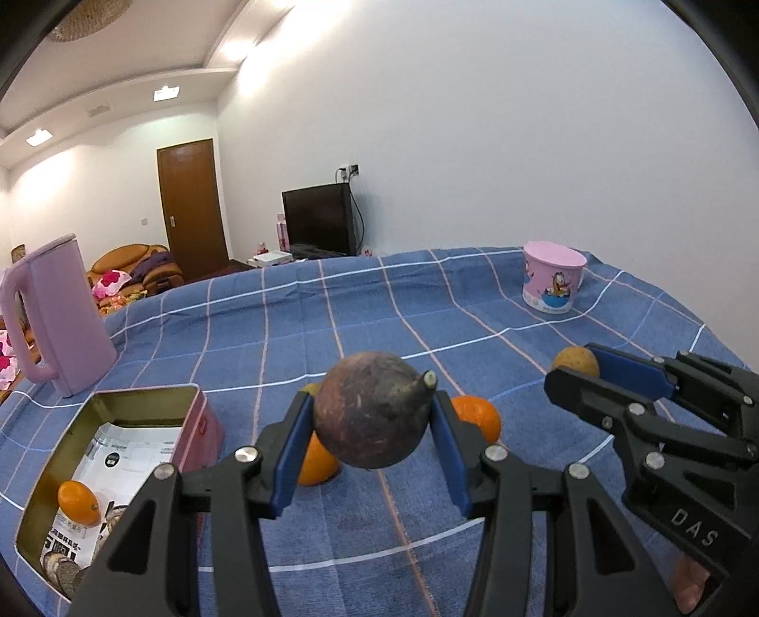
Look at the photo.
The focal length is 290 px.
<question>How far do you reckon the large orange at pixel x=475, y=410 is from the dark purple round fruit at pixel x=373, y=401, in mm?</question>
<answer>About 109 millimeters.</answer>
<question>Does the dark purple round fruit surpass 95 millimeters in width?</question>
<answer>no</answer>
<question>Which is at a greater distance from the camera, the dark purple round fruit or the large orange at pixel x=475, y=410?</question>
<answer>The more distant is the large orange.</answer>
